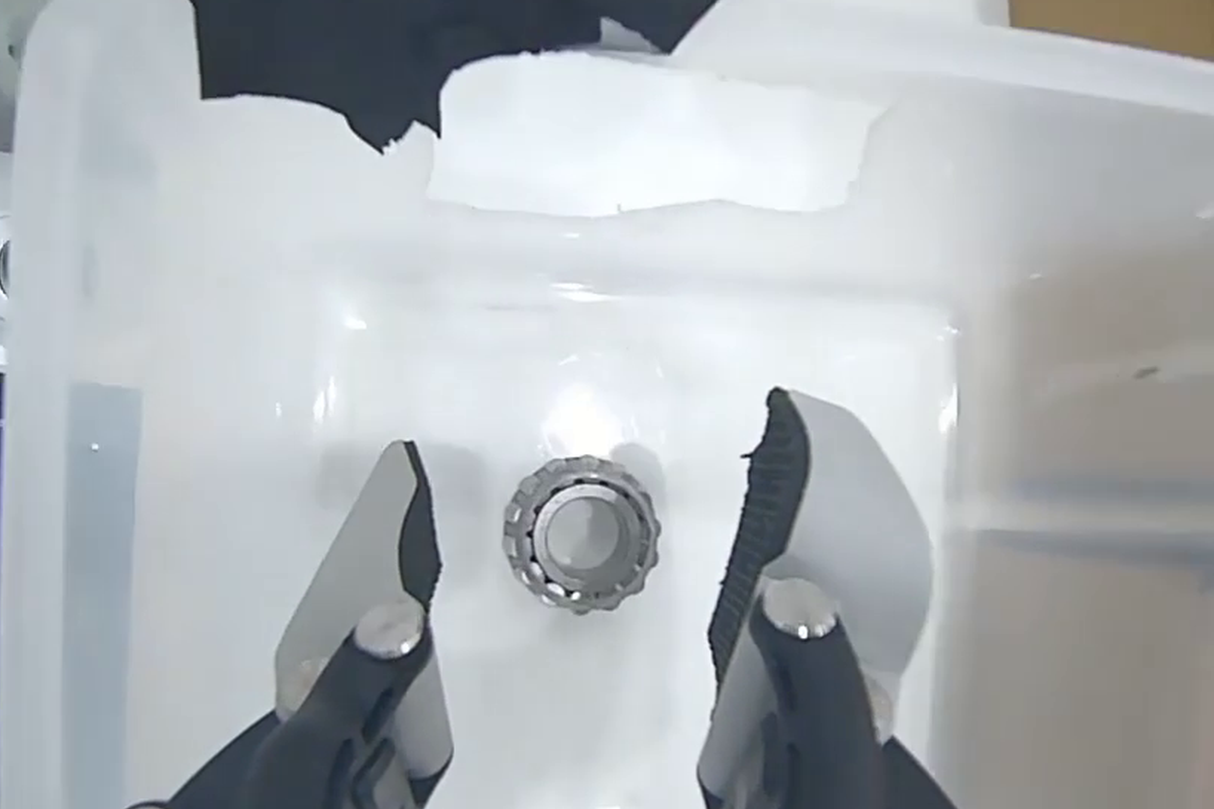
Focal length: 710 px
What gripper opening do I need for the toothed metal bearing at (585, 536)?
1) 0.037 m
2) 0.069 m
1
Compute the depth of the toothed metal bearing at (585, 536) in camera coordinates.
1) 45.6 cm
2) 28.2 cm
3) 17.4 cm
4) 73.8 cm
3
